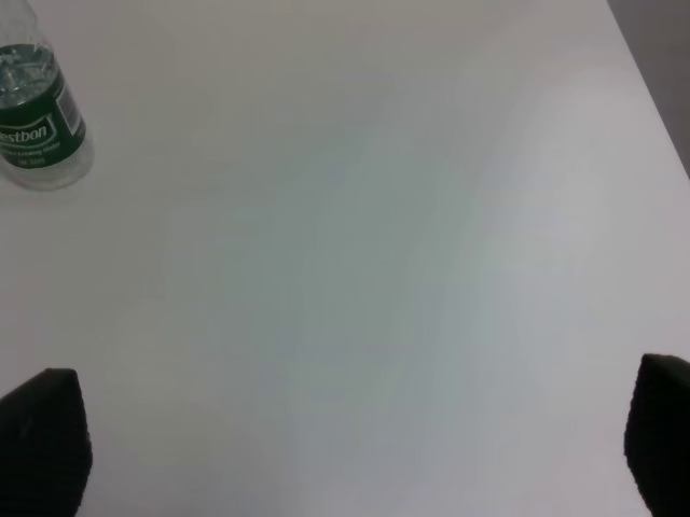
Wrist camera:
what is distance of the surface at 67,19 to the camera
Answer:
Approximately 49.6 centimeters
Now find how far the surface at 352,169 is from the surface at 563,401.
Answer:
Approximately 19.5 centimeters
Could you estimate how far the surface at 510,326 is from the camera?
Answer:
Approximately 37.6 centimeters
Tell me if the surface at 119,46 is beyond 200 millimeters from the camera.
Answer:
Yes
